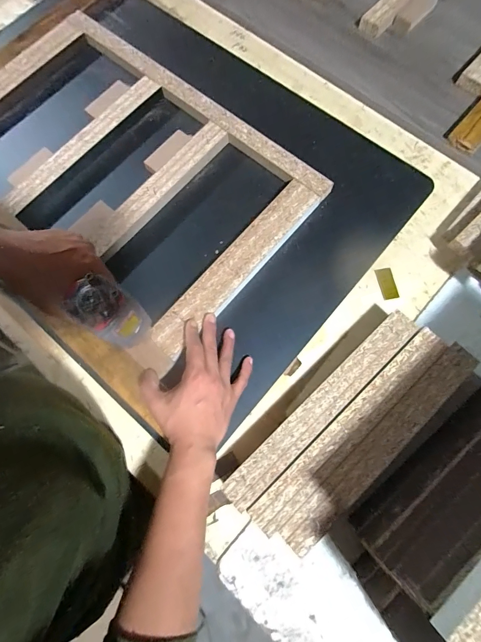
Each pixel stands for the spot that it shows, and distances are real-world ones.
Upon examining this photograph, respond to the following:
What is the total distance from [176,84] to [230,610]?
1.488m

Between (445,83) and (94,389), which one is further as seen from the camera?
(445,83)

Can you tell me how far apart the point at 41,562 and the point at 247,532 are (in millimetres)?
238

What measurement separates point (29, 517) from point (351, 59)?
787 millimetres

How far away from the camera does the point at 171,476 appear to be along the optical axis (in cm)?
33.4

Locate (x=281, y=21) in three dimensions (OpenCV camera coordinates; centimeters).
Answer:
(7.7, -56.5, 61.8)

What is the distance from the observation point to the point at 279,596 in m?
0.382

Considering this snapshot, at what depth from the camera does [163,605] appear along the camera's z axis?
0.883 feet

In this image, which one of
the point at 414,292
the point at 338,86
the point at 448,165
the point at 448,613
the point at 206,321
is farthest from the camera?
the point at 338,86

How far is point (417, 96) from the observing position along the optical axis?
0.561 meters

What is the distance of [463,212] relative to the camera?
1.592 ft

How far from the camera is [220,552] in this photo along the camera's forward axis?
0.396 meters

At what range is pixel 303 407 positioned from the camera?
15.68 inches

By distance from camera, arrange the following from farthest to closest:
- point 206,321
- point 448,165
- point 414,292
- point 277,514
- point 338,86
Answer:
point 338,86, point 448,165, point 414,292, point 206,321, point 277,514

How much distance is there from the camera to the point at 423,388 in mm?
395

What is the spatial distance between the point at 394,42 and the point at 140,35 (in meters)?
0.468

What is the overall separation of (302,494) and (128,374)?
0.840 feet

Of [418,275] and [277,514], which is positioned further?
[418,275]

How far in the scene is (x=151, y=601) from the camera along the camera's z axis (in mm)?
270

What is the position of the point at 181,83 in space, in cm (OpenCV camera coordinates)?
(-9.7, -39.4, 54.2)

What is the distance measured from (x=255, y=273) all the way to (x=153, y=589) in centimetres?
36.0

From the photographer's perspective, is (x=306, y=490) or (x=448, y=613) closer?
(x=448, y=613)

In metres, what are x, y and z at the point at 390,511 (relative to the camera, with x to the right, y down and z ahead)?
(0.159, 0.201, 0.347)
